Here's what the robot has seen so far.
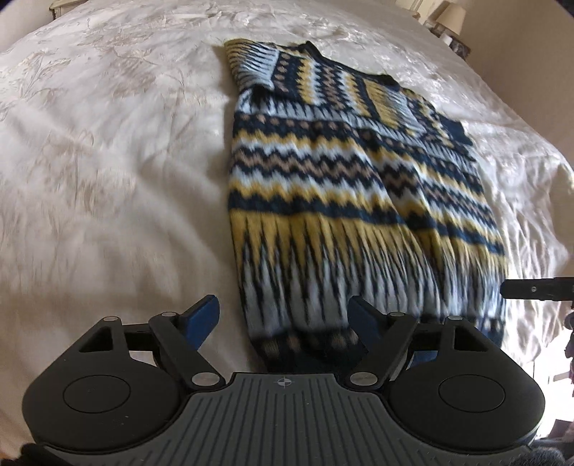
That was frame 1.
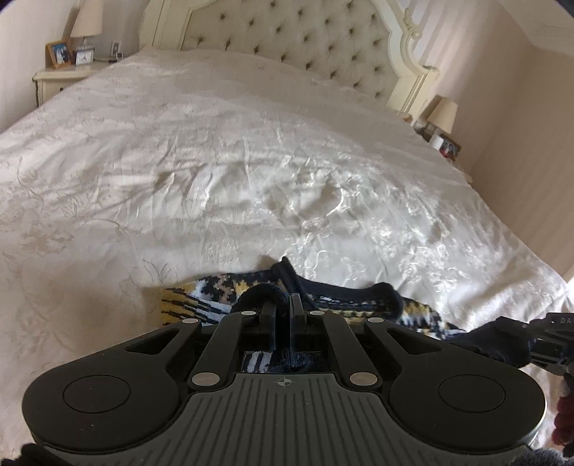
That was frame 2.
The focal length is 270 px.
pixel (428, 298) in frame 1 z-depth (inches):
8
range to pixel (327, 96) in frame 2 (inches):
41
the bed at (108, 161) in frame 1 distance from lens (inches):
7
